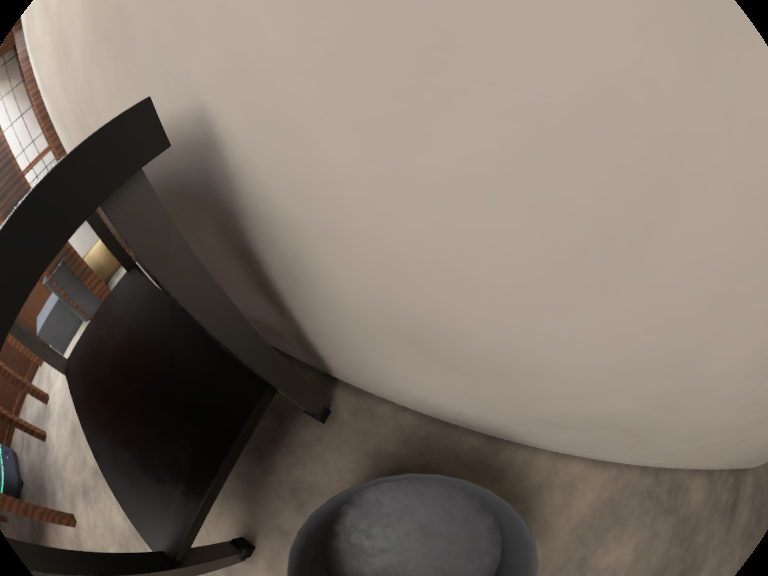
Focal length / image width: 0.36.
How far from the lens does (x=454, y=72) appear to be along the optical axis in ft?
0.401

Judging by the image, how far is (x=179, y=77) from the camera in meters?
0.179

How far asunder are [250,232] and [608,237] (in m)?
0.428

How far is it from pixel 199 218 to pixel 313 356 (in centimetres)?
51.0

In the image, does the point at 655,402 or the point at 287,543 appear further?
the point at 287,543

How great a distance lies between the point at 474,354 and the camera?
0.363 meters

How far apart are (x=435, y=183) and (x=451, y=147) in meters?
0.033

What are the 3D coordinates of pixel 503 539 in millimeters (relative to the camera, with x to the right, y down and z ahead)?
(328, 691, 472)

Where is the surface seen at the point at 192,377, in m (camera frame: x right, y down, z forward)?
(-0.482, 0.225, 0.546)

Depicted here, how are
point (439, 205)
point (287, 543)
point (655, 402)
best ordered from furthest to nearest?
point (287, 543)
point (655, 402)
point (439, 205)

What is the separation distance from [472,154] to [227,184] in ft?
0.995

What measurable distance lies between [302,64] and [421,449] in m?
0.871

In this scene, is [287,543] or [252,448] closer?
[287,543]

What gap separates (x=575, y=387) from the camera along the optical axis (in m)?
0.317

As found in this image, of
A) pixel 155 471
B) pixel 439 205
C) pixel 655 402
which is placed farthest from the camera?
pixel 155 471

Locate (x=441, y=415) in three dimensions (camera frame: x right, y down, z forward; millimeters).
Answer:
(164, 364, 713)

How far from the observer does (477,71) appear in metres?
0.116

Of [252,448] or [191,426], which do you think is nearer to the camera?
[191,426]

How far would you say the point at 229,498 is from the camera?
61.3cm

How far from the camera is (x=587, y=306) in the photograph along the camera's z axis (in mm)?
207

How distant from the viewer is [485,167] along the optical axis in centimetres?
16.4

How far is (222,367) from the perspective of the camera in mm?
561

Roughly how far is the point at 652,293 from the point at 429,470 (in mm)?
739
